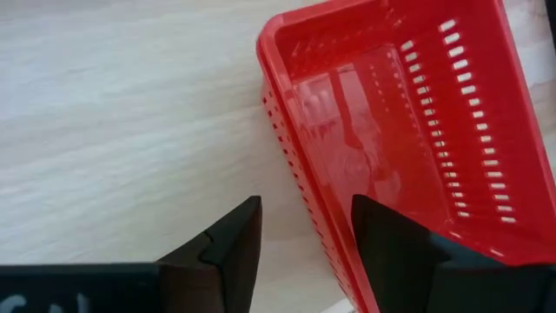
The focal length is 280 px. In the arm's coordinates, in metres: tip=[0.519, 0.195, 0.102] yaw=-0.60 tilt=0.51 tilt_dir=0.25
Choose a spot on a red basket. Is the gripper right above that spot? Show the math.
Red basket: pixel (408, 130)
Going straight down, the gripper lands at: (264, 195)
Offset right in the image ~ 0.105 m
Offset up in the image ~ 0.041 m
Image right, in the arm's axes = (cos(yaw), sin(yaw)) = (cos(-0.60), sin(-0.60)) = (0.825, -0.565)
Image up, in the arm's axes = (-sin(yaw), cos(yaw)) = (0.565, 0.825)
Move = offset right * image right + offset up * image up = 0.105 * (0.825, -0.565) + 0.041 * (0.565, 0.825) = (0.110, -0.025) m
Target = tip + move = (0.519, 0.195) + (0.110, -0.025) = (0.629, 0.170) m
Length of the move = sqrt(0.110**2 + (-0.025)**2) = 0.113 m
Lined up (within 0.02 m)? 0.113 >= 0.02, so no
